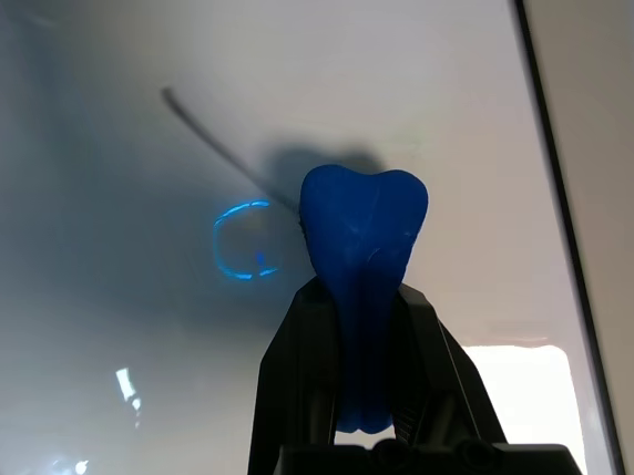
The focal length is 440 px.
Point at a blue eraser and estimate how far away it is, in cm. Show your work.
Pixel: (365, 239)
Edges: (345, 431), (366, 174)
Size in pixels = √((366 - 345)² + (431 - 174)²) = 258 px
Physical size ≈ 7.2 cm
Distance = focal length · physical size / size in pixels = 440 · 7.2 / 258 = 12.3 cm
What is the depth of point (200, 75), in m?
0.140
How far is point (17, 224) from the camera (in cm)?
13.7
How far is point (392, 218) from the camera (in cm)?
12.2
